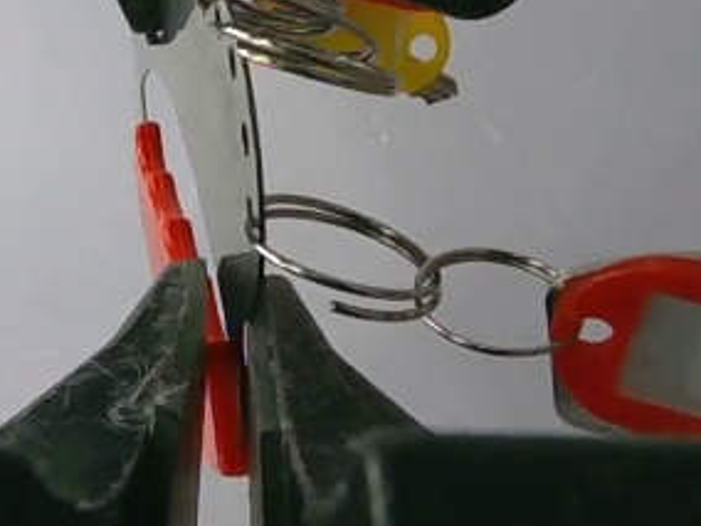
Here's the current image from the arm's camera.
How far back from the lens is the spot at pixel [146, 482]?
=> Roughly 7.2 centimeters.
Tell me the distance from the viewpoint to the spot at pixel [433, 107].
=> Roughly 71.6 centimeters.
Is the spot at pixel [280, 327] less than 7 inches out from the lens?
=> Yes.
